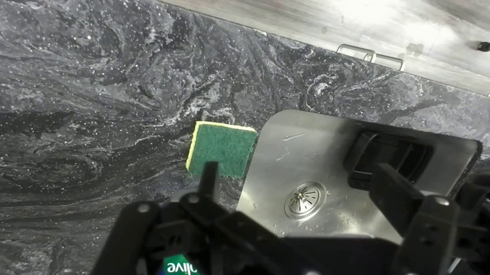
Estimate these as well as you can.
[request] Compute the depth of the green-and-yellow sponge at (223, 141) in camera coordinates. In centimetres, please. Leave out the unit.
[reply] 36.5
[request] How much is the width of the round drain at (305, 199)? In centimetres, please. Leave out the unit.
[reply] 11.3
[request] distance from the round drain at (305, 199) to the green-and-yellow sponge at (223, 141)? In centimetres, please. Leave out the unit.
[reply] 42.5
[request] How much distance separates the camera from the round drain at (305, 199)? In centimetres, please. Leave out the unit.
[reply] 71.7
